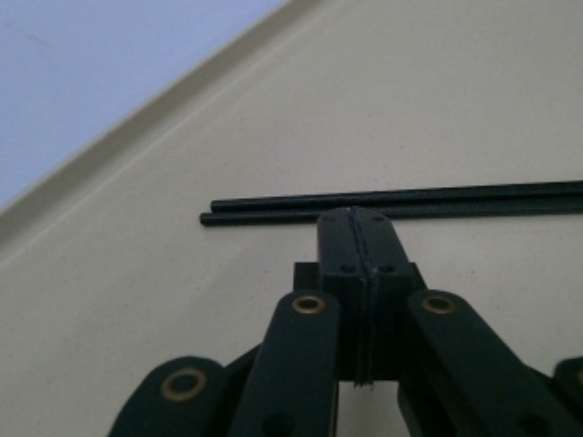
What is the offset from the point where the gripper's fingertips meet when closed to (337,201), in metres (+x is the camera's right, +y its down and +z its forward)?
(0.002, -0.014, 0.027)

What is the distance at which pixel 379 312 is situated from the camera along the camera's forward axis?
73 mm

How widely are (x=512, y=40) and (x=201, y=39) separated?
0.475ft

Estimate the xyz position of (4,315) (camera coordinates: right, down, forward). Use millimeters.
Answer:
(-95, 32, 135)

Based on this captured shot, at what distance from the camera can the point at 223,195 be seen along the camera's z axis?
14.8 cm

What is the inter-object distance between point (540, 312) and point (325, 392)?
10.1 cm

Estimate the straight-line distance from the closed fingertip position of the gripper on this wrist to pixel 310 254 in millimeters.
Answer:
24

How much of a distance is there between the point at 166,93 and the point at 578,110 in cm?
16.6

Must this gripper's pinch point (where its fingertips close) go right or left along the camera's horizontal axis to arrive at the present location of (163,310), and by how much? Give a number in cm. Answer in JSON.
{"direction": "left", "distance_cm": 5.7}

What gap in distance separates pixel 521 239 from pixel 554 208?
0.017 m

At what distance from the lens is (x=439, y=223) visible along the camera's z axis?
0.135 metres

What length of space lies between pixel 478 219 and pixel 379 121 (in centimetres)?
5.5

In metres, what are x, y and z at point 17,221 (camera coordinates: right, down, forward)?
(-0.097, 0.001, 0.143)

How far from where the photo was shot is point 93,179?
154mm

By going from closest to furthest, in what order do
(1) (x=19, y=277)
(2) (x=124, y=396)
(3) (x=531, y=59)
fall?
(2) (x=124, y=396) → (1) (x=19, y=277) → (3) (x=531, y=59)

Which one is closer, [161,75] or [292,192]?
[292,192]

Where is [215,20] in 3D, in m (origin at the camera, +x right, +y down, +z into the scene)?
(-0.038, -0.099, 0.198)

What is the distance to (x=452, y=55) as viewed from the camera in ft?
0.562

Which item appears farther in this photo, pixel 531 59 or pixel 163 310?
pixel 531 59

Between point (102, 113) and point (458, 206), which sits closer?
point (458, 206)

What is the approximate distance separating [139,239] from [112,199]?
0.022m

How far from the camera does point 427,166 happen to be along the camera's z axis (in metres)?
0.146

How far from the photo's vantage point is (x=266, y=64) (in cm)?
17.8

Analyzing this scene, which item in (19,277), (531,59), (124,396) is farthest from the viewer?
(531,59)

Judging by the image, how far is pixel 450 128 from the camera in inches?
6.04

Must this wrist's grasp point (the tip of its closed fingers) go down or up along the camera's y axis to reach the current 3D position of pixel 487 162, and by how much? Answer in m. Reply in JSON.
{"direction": "up", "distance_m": 0.028}

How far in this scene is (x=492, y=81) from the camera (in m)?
0.163
